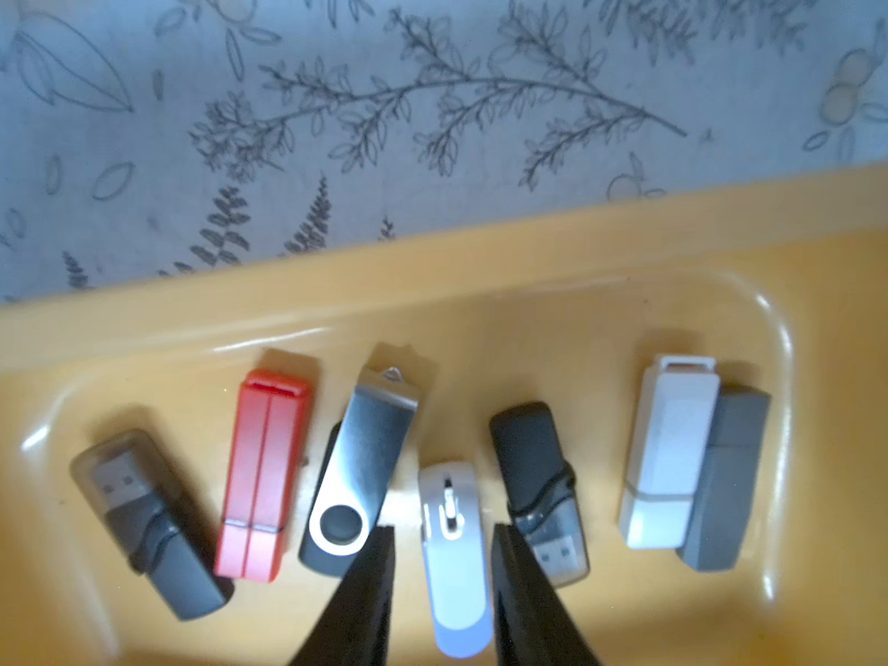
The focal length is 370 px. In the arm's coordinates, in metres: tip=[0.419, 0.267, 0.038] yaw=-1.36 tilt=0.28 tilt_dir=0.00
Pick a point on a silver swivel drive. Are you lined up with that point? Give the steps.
Silver swivel drive: at (363, 462)
Where the gripper would land: (443, 525)
Gap right in the image ≈ -0.022 m
Gap up in the image ≈ 0.018 m
Image right, in the arm's axes = (cos(yaw), sin(yaw)) = (cos(-1.36), sin(-1.36)) = (0.209, -0.978)
Image up, in the arm's axes = (-sin(yaw), cos(yaw)) = (0.978, 0.209)
Move = gap right × image right + gap up × image up = -0.022 × (0.209, -0.978) + 0.018 × (0.978, 0.209) = (0.013, 0.025) m
Target = tip + move = (0.419, 0.267) + (0.013, 0.025) = (0.432, 0.292) m
Length of the move = √(0.013² + 0.025²) = 0.028 m
Lined up (within 0.02 m)? 0.028 ≥ 0.02, so no
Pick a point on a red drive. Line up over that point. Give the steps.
Red drive: at (263, 478)
Where the gripper would land: (443, 525)
Gap right in the image ≈ -0.048 m
Gap up in the image ≈ 0.012 m
Image right, in the arm's axes = (cos(yaw), sin(yaw)) = (cos(-1.36), sin(-1.36)) = (0.209, -0.978)
Image up, in the arm's axes = (-sin(yaw), cos(yaw)) = (0.978, 0.209)
Move = gap right × image right + gap up × image up = -0.048 × (0.209, -0.978) + 0.012 × (0.978, 0.209) = (0.002, 0.049) m
Target = tip + move = (0.419, 0.267) + (0.002, 0.049) = (0.421, 0.316) m
Length of the move = √(0.002² + 0.049²) = 0.049 m
Lined up before moving (within 0.02 m)? 0.049 ≥ 0.02, so no
